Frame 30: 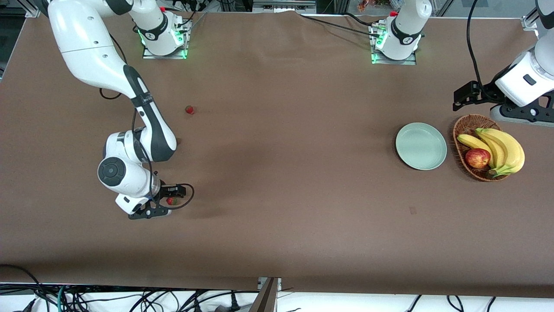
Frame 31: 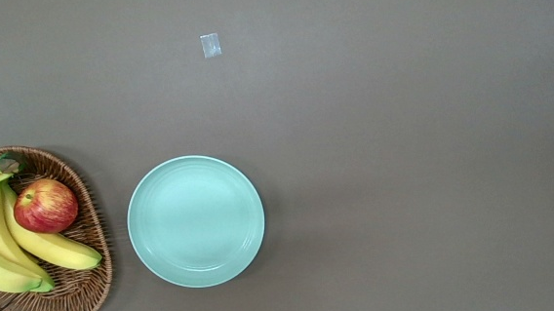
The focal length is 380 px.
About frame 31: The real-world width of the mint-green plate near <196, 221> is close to 199 millimetres.
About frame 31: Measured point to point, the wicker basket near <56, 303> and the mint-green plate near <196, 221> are 254 millimetres apart.
